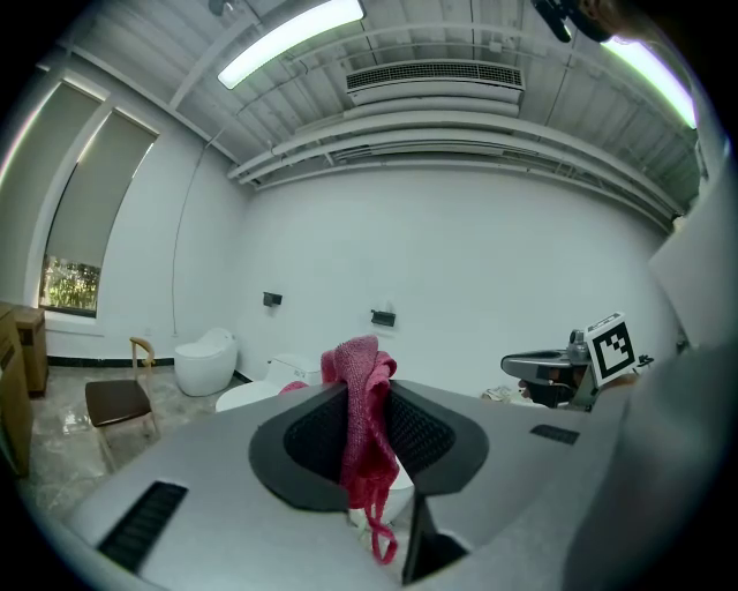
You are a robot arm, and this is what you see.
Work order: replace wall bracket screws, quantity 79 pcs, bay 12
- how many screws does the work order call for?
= It calls for 79 pcs.
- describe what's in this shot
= A fisheye view of a white-walled room with toilets, a chair and cardboard boxes, with a gripper in the foreground and a second device carrying a black-and-white marker at the right.
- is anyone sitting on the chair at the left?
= No, the chair is empty.
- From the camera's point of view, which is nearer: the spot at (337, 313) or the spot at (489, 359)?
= spot at (489, 359)
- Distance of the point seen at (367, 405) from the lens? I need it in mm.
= 86
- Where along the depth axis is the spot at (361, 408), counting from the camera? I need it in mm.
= 87
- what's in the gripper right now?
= It's holding a pinkish-red cloth with a hanging loop.
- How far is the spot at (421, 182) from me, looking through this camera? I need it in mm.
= 1299
